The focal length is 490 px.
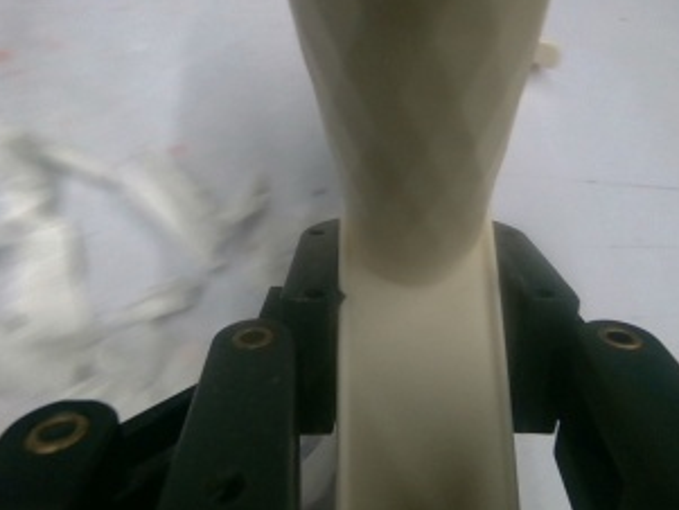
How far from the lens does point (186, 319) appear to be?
5.11 inches

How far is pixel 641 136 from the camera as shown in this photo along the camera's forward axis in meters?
0.228

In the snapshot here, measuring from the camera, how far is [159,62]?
0.157 m

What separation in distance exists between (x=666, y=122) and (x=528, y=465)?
19.7cm

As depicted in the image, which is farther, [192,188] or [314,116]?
[314,116]

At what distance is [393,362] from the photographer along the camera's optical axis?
0.260 feet

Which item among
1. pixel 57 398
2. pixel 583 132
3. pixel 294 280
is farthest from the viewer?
pixel 583 132

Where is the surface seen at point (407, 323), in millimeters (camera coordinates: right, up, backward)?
(12, -12, -83)

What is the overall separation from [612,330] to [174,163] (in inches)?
4.82

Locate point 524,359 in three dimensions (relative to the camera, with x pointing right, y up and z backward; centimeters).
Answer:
(3.0, -1.7, -7.8)

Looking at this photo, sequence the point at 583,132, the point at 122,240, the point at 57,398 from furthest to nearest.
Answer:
the point at 583,132
the point at 122,240
the point at 57,398

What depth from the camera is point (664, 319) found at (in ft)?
0.614

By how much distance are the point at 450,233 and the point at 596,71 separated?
0.210 m

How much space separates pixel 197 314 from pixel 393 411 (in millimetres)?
72

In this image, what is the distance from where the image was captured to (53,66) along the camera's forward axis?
14.6 cm

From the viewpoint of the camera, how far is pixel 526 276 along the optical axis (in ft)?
0.276

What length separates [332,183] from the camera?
0.527 feet

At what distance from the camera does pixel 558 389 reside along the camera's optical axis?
7.6 centimetres

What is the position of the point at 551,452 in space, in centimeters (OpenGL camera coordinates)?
(6.5, -6.0, -14.6)

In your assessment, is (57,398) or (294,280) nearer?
(294,280)

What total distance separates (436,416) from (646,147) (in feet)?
0.708

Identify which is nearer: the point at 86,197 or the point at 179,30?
the point at 86,197

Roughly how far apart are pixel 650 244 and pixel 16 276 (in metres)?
0.224
